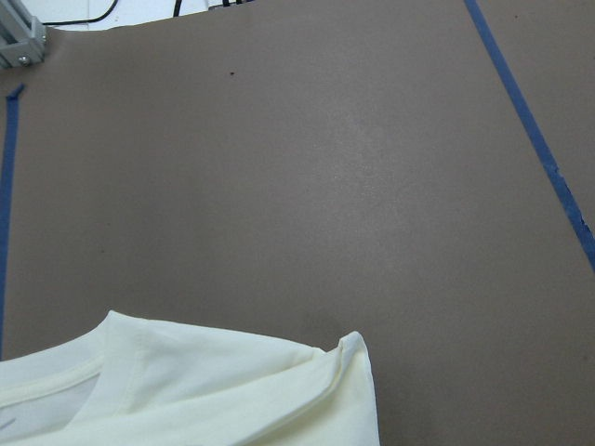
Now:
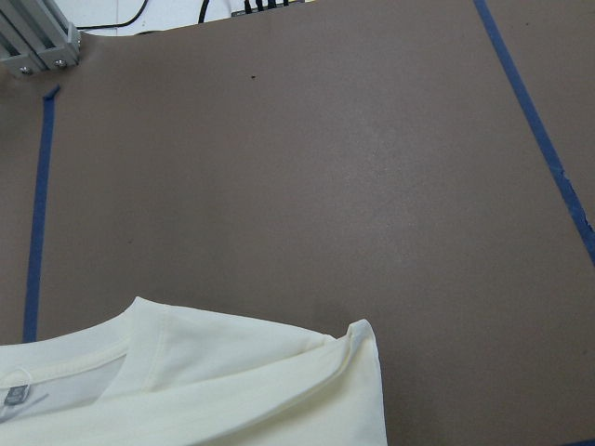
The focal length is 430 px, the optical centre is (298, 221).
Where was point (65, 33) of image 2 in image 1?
[28, 28]
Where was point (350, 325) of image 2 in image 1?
[341, 339]
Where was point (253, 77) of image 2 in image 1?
[232, 73]
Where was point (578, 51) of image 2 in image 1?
[568, 45]
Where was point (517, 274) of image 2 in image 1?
[513, 278]
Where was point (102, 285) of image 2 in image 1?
[73, 299]
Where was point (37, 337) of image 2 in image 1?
[3, 355]
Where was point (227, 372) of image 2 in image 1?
[209, 390]
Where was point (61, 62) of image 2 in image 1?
[25, 59]
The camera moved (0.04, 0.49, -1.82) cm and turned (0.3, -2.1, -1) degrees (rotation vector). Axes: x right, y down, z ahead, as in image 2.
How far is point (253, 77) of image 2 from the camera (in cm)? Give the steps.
Same point in image 1: (232, 73)
Lens distortion: small
With the camera's turn undone = (232, 73) rotated by (-0.3, 2.1, 1) degrees = (251, 75)
Parallax in x = 251 − 253 = -2 px, too small to triangulate
Estimated depth ≈ 38.3 cm
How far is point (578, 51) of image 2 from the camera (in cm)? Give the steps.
Same point in image 1: (568, 45)
Lens distortion: small
With the camera's turn undone = (568, 45) rotated by (-0.3, 2.1, 1) degrees = (593, 48)
Parallax in x = 593 − 578 = 15 px
Pixels from centre = 593 − 298 = 295 px
Depth = (focal length × move right − pixels from centre × move ahead) ÷ parallax = (430 × 0.04 − 295 × (-1.82)) ÷ 15 = (17.2 − (-536.9)) ÷ 15 = 554.1 ÷ 15 = 36.9 cm
